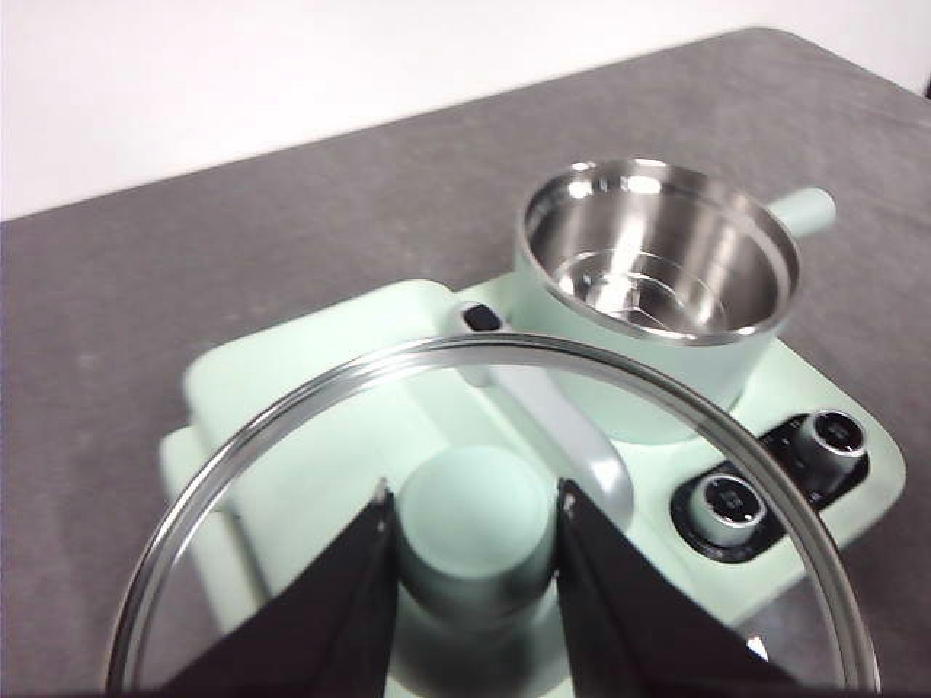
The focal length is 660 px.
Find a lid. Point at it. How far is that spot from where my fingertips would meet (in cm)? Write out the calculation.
Where the fingertips would meet: at (481, 508), depth ~ 12.3 cm
Lid: at (444, 466), depth ~ 12.5 cm
Forward = object depth - fingertip depth = 12.5 - 12.3 = 0.2 cm
Right of the fingertips ~ -0.7 cm
Down from the fingertips ~ -0.8 cm
Total distance = sqrt(forward**2 + right**2 + down**2) = sqrt(0.2**2 + (-0.7)**2 + (-0.8)**2) = 1.1 cm
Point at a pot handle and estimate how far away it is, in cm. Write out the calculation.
Pixel: (806, 211)
Edge pixels: (795, 193), (812, 231)
Size in pixels = sqrt((812 - 795)**2 + (231 - 193)**2) = 42 px
Actual size ~ 2.9 cm
Distance from the camera = focal length * actual size / size in pixels = 660 * 2.9 / 42 = 45.6 cm
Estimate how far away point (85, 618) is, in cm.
35.2
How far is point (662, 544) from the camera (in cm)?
31.5
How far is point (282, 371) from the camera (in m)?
0.364
